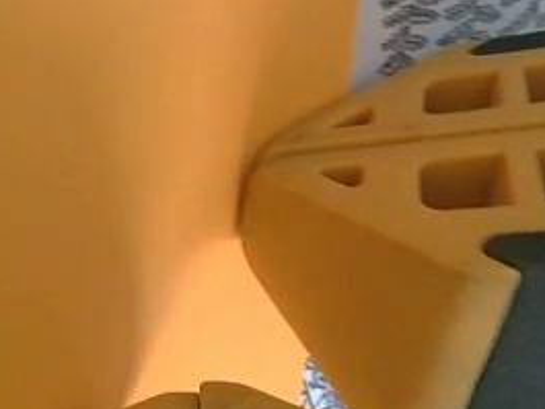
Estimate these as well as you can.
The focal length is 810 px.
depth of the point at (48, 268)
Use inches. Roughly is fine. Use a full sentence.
From the viewpoint of this photo, the point at (48, 268) is 3 in away.
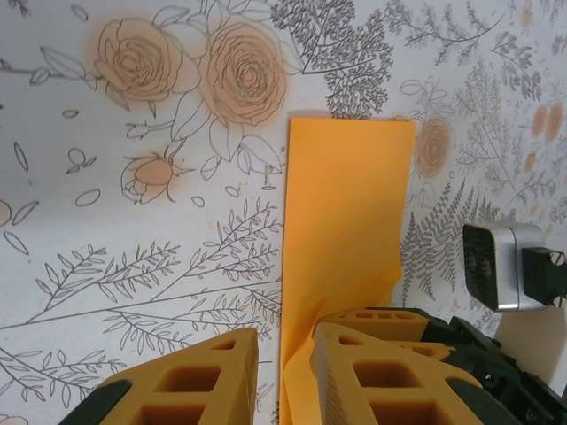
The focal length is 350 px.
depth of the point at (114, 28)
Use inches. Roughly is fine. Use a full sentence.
From the viewpoint of this photo, the point at (114, 28) is 4 in away.
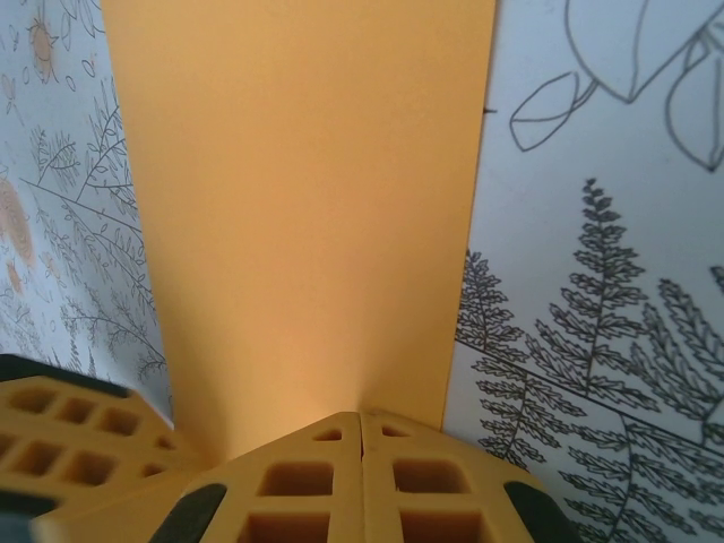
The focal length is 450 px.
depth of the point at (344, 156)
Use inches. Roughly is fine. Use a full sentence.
From the viewpoint of this photo, the point at (344, 156) is 3 in away.
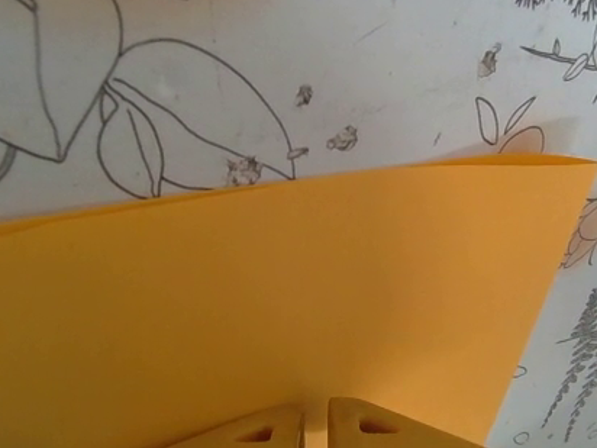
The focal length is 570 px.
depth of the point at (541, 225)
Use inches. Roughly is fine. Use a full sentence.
From the viewpoint of this photo, the point at (541, 225) is 4 in away.
